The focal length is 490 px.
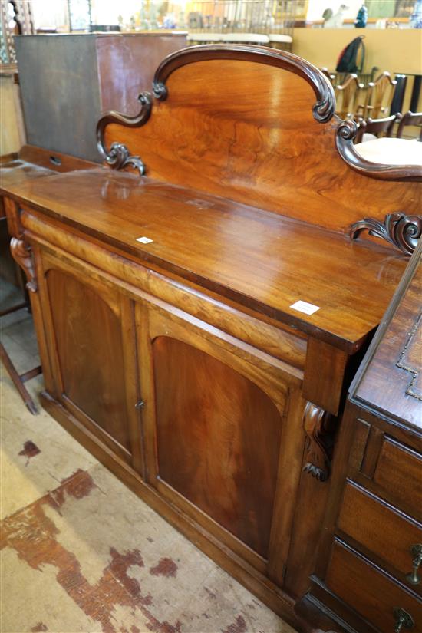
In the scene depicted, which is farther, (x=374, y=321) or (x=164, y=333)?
(x=164, y=333)

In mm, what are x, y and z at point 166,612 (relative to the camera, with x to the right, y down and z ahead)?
(-129, 867, 1442)

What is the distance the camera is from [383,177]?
1193mm

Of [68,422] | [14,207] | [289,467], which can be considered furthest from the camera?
[68,422]

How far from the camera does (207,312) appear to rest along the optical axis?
1.17 m

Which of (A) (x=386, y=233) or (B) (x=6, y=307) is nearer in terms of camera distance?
(A) (x=386, y=233)

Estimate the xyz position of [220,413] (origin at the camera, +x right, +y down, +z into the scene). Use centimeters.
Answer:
(3, 26, 131)

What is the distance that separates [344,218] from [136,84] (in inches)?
54.4

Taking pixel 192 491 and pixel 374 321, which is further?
pixel 192 491

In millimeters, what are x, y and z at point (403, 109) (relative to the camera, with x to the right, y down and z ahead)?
(2438, -2618, 6227)

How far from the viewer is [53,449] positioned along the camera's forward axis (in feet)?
6.65

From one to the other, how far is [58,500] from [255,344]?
1.14m

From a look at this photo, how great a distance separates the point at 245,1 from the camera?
6.66 meters

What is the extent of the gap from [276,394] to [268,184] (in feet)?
2.16

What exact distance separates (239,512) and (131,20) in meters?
7.14

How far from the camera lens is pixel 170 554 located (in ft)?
5.29

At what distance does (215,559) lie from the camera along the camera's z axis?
5.14ft

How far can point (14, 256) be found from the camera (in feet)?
5.98

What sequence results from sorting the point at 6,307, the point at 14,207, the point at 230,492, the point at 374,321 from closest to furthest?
the point at 374,321 → the point at 230,492 → the point at 14,207 → the point at 6,307

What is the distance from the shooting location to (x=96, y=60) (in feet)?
6.76

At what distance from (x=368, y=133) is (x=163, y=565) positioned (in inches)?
107

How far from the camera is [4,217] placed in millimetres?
2465

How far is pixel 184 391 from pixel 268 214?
573 mm
